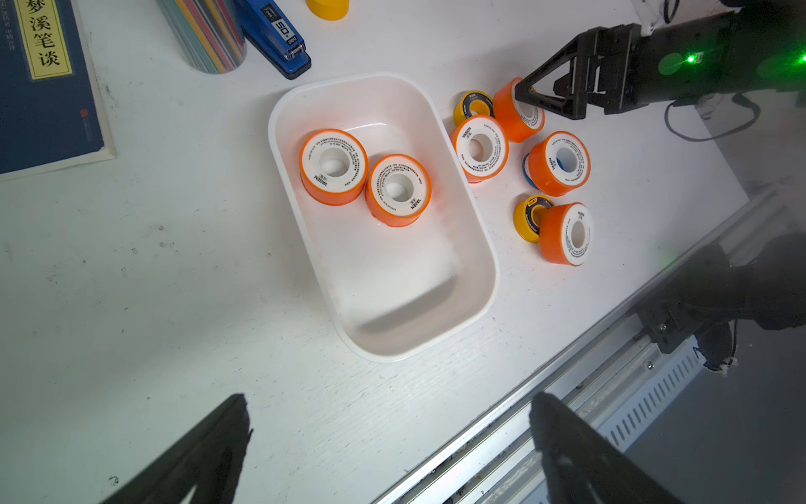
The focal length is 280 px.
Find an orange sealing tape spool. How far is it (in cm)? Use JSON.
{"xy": [334, 161], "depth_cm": 30.0}
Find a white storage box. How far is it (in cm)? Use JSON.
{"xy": [407, 282], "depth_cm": 31.1}
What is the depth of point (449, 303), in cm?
31.4
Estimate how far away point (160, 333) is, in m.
0.248
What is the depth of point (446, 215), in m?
0.321
